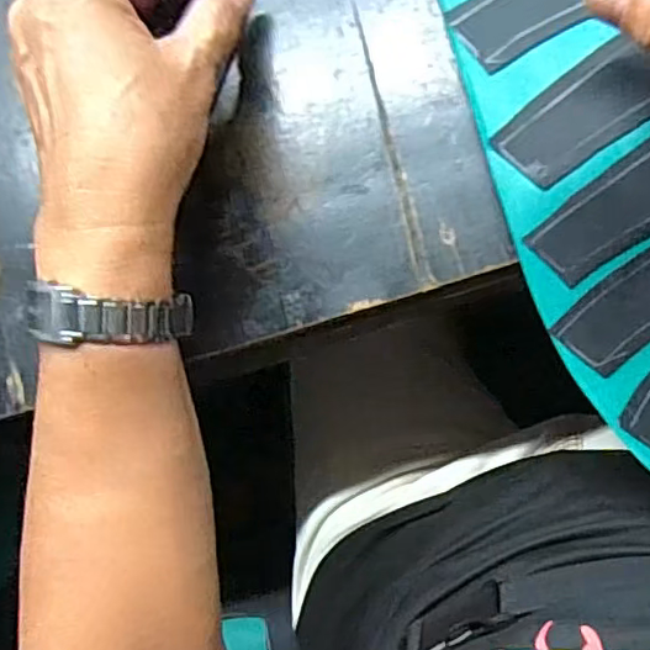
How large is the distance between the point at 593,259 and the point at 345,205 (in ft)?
0.38

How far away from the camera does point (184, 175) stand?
1.006 feet

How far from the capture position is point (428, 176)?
1.108 feet

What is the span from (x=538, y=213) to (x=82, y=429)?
20.4 cm

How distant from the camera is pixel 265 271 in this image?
1.155ft

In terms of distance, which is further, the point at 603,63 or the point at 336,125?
the point at 336,125

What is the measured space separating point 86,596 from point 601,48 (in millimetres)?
305

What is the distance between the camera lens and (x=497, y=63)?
32.3cm

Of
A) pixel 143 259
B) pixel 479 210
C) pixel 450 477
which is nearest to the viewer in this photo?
pixel 143 259

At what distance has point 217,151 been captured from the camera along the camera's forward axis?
359mm

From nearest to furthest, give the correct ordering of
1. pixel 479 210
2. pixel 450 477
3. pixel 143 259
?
1. pixel 143 259
2. pixel 479 210
3. pixel 450 477

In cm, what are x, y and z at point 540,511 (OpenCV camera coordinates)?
(11.0, 9.5, 35.2)

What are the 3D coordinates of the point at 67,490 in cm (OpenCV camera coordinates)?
(-9.7, 6.5, 29.4)

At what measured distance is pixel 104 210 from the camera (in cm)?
29.0

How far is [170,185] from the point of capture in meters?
0.30

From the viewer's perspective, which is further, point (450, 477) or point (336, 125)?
point (450, 477)

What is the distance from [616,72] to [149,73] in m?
0.19

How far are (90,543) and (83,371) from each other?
6.6 cm

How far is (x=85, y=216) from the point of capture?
29.2 centimetres

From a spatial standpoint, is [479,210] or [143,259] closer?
[143,259]

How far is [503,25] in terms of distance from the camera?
0.33m

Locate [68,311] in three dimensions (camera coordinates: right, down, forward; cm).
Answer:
(-9.2, -0.3, 29.0)

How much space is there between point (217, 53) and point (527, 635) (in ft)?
0.87
